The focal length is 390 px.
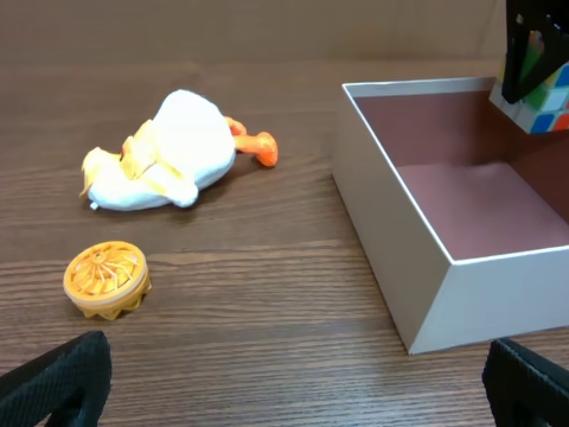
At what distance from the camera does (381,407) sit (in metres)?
0.216

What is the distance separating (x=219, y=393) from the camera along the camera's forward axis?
22.3 centimetres

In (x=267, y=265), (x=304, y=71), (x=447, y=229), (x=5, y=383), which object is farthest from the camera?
(x=304, y=71)

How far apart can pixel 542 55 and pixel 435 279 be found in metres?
0.181

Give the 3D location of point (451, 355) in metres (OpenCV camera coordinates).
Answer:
(0.106, 0.090, 0.239)

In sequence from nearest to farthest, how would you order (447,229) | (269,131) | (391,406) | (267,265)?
(391,406)
(267,265)
(447,229)
(269,131)

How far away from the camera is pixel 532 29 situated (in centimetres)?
25.4

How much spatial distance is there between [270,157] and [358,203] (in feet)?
0.350

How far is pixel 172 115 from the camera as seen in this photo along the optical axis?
31.0cm

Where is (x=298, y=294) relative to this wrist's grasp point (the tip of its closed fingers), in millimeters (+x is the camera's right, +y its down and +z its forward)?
(7, 23, 178)

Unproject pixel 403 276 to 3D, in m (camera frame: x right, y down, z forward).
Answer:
(0.075, 0.040, 0.237)

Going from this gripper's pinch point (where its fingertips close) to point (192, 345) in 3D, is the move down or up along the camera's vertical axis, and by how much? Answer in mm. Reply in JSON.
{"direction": "down", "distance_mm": 49}

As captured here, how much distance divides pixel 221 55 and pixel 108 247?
390 mm

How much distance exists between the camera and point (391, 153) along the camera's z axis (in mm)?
368

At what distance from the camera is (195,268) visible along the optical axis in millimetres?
290

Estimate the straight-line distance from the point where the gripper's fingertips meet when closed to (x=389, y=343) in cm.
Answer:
17.1

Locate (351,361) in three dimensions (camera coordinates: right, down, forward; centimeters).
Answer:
(4.2, 9.2, 23.7)

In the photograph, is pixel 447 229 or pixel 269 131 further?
pixel 269 131

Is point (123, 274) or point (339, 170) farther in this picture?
point (339, 170)

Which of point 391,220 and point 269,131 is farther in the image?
point 269,131

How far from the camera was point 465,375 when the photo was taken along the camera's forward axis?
22.9 cm

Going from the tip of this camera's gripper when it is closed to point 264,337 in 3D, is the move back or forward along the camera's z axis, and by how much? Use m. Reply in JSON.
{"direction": "forward", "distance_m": 0.154}

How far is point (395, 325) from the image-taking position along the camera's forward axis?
0.254 metres

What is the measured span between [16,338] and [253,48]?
465mm

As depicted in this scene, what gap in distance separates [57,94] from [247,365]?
0.437 metres

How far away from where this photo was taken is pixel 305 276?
28.5 centimetres

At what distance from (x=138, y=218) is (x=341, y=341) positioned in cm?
19.6
